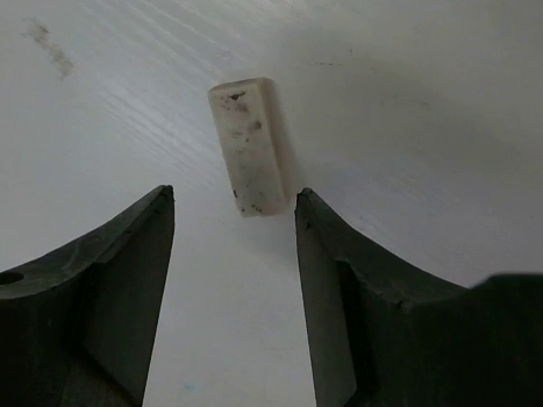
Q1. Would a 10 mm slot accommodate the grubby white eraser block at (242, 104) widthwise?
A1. Nope.

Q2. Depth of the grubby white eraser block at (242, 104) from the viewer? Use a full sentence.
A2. The distance between the camera and the grubby white eraser block at (242, 104) comes out to 170 mm.

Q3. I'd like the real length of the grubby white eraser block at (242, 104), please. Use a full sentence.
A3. A ruler laid along the grubby white eraser block at (242, 104) would read about 55 mm.

